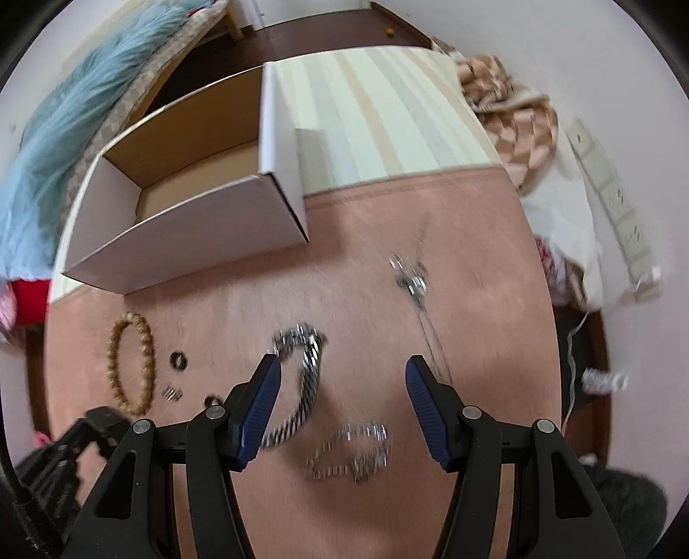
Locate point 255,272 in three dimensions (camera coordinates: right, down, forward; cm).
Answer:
(-5.6, -1.3, 16.3)

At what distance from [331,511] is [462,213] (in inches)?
8.18

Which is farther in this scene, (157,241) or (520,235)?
(520,235)

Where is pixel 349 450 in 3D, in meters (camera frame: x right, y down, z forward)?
(0.004, 0.089, 0.130)

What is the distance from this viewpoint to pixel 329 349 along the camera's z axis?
146 millimetres

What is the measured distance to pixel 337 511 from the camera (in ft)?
0.393

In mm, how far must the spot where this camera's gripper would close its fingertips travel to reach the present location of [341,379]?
17

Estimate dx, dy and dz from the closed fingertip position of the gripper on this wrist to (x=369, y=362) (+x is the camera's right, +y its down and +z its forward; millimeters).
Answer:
(13, 2, 13)

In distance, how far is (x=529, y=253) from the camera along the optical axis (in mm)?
145

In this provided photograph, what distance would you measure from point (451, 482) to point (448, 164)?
21.3 centimetres

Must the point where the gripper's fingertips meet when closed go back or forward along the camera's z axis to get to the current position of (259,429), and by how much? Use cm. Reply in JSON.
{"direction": "back", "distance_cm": 5.2}

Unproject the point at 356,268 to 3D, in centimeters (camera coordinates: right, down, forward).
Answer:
(0.8, -1.4, 15.6)

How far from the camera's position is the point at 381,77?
0.673 feet

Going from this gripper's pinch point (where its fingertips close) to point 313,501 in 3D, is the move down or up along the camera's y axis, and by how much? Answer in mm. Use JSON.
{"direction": "down", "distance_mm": 90}

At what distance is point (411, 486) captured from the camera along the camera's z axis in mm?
120

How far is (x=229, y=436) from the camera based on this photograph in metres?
0.066

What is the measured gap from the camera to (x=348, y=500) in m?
0.122

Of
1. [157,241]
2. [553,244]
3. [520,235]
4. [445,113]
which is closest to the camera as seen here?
[157,241]

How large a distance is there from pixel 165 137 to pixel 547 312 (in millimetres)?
318

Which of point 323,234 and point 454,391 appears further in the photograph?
point 323,234

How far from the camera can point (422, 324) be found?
143 millimetres

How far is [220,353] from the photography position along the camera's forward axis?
153 millimetres

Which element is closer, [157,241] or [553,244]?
[157,241]

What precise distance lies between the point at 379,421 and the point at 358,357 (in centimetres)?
3.9

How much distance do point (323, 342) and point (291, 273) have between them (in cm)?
4.6

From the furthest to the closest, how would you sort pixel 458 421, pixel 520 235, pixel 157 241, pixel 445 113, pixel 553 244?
pixel 553 244
pixel 445 113
pixel 520 235
pixel 157 241
pixel 458 421
